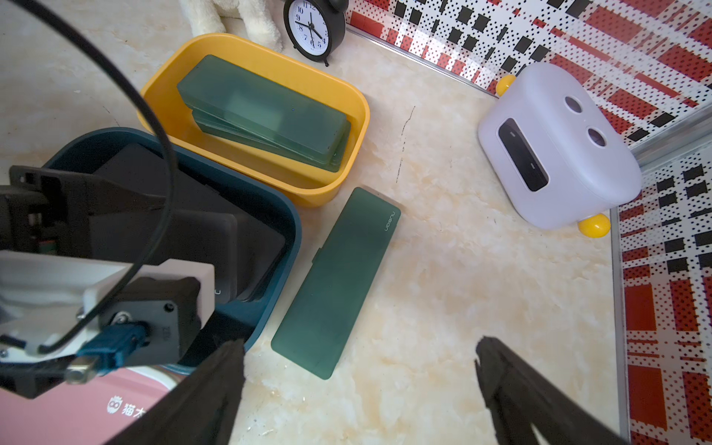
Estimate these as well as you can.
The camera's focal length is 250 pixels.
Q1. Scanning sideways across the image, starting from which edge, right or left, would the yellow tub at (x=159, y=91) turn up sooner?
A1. Left

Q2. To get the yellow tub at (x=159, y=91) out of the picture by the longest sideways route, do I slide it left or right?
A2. Right

